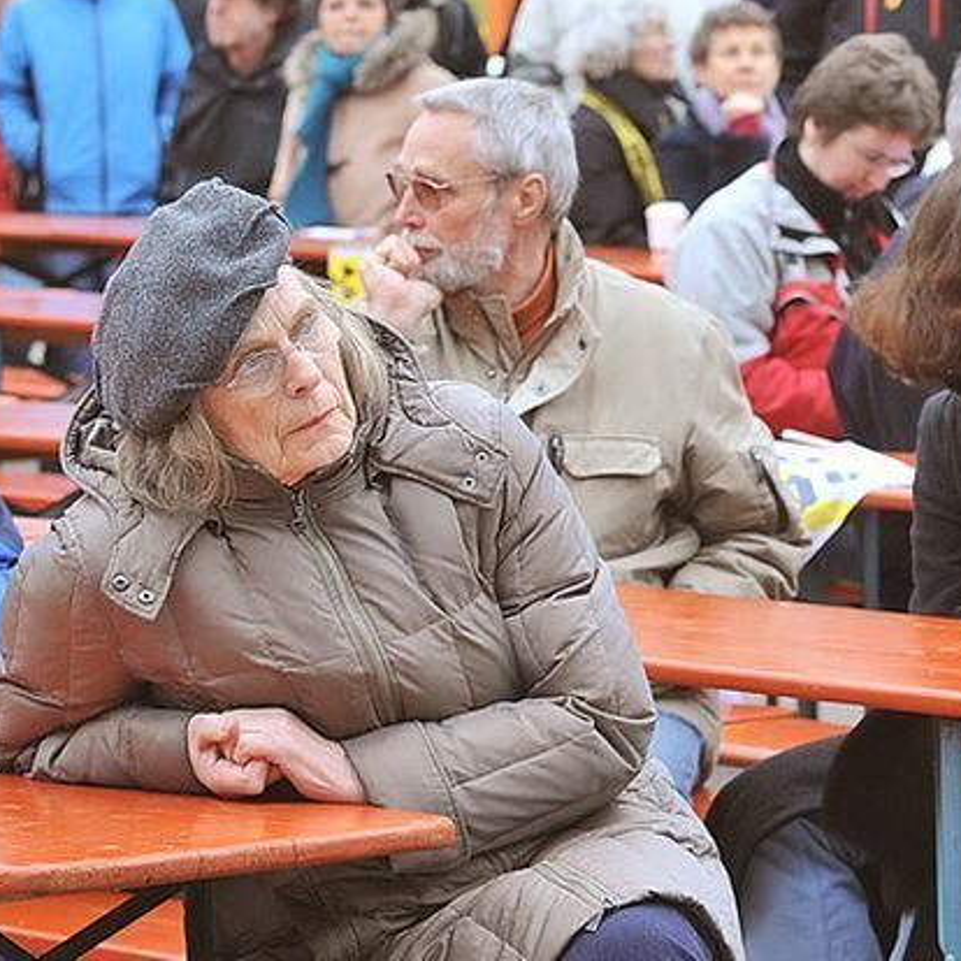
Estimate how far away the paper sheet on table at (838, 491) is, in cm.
727.0
